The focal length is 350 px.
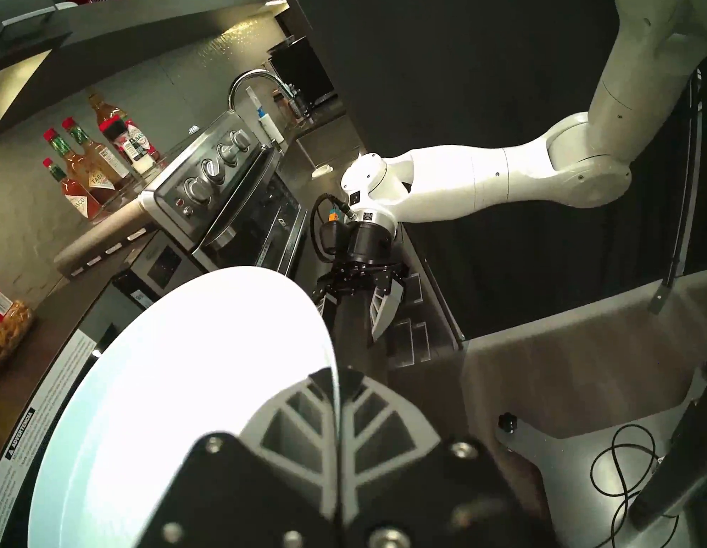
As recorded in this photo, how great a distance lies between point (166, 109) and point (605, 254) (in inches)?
62.40

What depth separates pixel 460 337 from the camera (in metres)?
1.405

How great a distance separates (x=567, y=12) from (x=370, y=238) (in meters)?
0.650

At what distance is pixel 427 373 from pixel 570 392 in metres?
0.533

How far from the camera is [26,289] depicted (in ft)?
1.838

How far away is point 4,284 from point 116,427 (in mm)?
639

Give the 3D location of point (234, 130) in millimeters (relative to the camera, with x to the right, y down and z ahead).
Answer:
(-247, -302, 697)

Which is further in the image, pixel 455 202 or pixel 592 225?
pixel 592 225

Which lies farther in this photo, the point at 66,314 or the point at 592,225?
the point at 592,225

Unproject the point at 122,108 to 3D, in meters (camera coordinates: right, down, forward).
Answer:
(-0.688, -0.501, 0.924)

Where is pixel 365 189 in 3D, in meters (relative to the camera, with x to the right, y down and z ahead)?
(0.019, -0.124, 0.502)

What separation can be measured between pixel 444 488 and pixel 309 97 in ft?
7.283

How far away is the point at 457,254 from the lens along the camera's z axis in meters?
1.118

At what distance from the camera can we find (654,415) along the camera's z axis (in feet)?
2.818

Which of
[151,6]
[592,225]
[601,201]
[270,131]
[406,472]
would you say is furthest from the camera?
[270,131]

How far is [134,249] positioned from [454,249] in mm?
911

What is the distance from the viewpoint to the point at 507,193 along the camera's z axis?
1.595ft

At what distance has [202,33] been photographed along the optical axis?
51.46 inches

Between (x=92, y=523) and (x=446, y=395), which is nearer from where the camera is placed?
(x=92, y=523)

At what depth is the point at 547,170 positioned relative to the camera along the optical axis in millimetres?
456

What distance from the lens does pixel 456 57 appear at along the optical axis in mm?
683

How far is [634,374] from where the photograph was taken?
1.064 m

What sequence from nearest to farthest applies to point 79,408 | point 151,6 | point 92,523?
point 92,523 < point 79,408 < point 151,6
